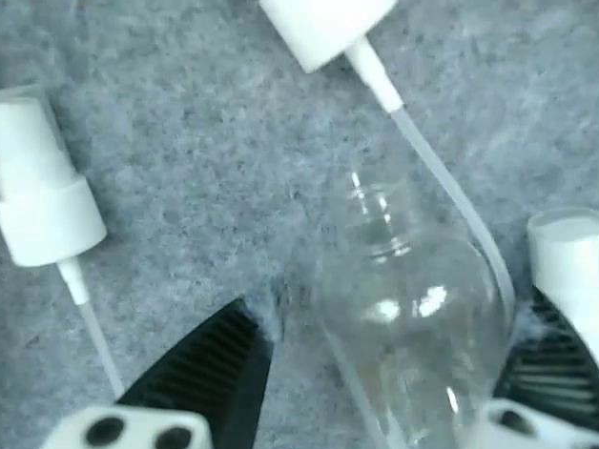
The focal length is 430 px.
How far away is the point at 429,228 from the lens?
0.118 meters

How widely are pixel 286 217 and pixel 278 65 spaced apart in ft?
0.131

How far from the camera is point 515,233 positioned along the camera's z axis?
0.118 m

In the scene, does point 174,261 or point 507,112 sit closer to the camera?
point 507,112

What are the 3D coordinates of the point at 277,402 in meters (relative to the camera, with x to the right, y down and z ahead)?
(-0.008, 0.064, 0.155)

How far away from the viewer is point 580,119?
0.103 metres

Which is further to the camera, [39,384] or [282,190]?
[39,384]

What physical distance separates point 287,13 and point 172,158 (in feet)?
0.168

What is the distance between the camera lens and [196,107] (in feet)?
0.352

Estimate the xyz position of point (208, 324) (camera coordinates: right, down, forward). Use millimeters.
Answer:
(-23, 25, 109)

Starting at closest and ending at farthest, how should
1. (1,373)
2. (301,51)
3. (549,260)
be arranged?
(301,51) → (549,260) → (1,373)

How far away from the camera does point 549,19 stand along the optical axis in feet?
0.309

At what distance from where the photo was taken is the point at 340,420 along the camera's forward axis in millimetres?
157

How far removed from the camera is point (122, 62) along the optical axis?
0.104 metres

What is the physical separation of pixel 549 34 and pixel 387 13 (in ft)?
0.119

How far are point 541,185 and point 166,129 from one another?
0.097 m

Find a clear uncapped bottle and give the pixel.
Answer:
[415,320]

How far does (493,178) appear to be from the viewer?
11.1 centimetres
